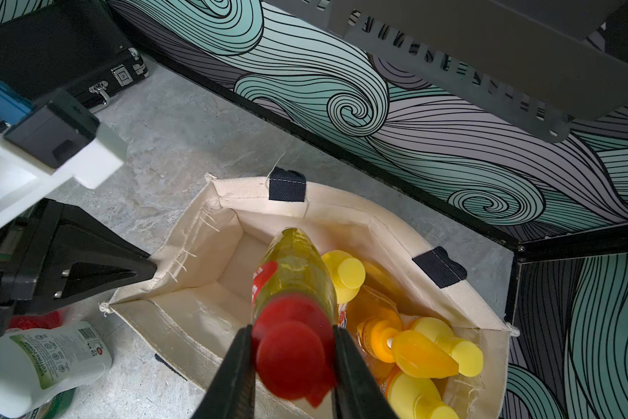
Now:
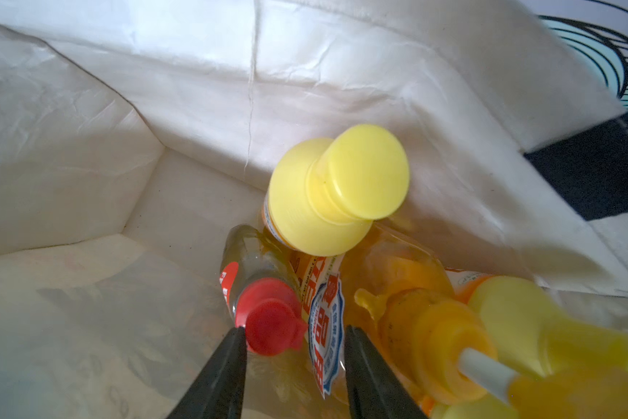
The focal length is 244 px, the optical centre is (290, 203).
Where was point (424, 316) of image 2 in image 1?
[372, 322]
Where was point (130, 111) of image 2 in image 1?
[234, 216]
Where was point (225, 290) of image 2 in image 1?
hidden
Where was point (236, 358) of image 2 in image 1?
on the gripper
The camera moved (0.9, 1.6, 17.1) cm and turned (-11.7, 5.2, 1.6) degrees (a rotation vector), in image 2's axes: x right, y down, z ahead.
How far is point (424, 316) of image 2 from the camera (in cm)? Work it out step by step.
Match in image 1: (372, 322)
Lens distortion: small, but non-square pixels can throw off triangulation
Depth by eye ≈ 9.2 cm
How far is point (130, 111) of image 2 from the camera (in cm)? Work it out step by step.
Match in image 1: (234, 216)
Lens distortion: small
Without the rotation = (234, 216) rotated by (11.7, -5.2, -1.6) degrees = (209, 167)
Shift in x = 209 - 130 = 79 px
Pixels from centre = 209 - 290 = -81 px
Depth = (focal length · move right - pixels from centre · move ahead) / shift = (244 · 0.9 - (-81) · 17.1) / 79 = (219.6 - (-1385.1)) / 79 = 1604.7 / 79 = 20.3 cm
